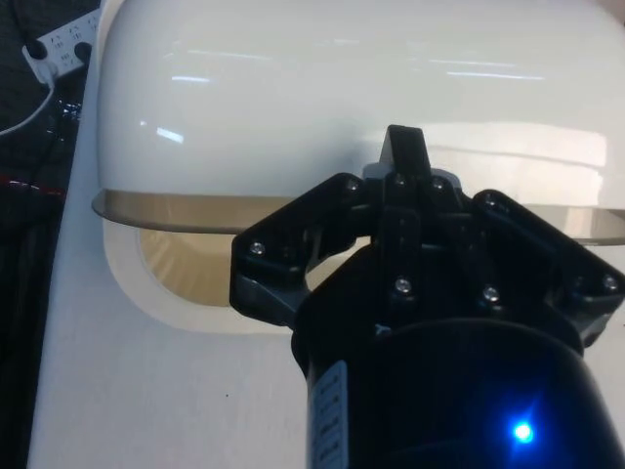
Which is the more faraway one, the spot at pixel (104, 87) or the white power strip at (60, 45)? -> The white power strip at (60, 45) is the farther one.
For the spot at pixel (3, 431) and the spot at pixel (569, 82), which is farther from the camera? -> The spot at pixel (3, 431) lies farther out.
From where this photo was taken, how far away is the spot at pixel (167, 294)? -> I'd say 42.1 centimetres.
